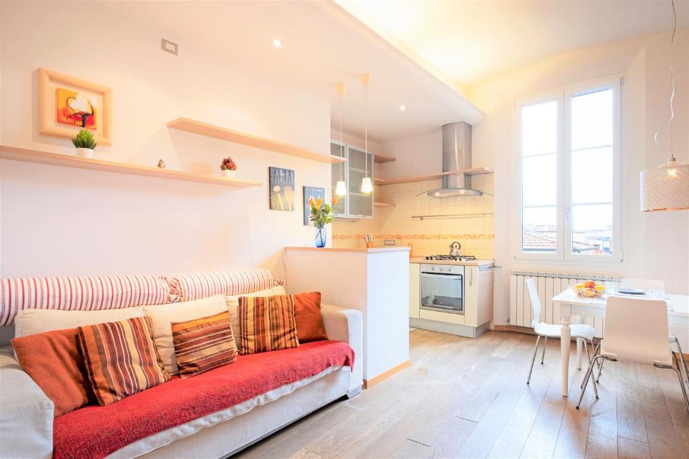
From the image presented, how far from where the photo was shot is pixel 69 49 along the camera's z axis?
2.19 metres

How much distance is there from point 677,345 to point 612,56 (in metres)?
2.99

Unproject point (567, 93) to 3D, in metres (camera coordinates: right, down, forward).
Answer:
(2.53, -1.55, 4.05)

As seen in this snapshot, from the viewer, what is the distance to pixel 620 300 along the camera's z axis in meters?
2.25

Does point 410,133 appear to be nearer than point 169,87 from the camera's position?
No

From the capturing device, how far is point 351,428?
2.19 m

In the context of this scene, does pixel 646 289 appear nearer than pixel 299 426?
No

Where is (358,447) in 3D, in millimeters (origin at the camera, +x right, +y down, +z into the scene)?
(80, 1213, 1984)

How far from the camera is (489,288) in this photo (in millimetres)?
4414

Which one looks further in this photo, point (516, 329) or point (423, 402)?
point (516, 329)

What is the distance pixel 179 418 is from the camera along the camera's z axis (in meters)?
1.61

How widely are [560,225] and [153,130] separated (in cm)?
417

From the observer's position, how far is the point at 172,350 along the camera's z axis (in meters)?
2.08

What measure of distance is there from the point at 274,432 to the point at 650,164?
13.5 ft

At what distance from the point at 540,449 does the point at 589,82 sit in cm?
378

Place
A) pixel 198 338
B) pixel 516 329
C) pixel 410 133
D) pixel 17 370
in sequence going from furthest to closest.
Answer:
pixel 410 133 > pixel 516 329 > pixel 198 338 > pixel 17 370

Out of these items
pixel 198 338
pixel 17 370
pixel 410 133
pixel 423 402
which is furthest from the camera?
pixel 410 133

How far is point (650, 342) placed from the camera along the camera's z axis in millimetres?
2205

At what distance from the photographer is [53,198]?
6.93 feet

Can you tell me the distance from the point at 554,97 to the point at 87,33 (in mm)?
4472

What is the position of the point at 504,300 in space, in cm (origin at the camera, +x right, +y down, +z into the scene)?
(198, 88, 443)

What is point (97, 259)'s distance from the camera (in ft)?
7.46

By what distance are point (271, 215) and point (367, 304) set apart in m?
1.26
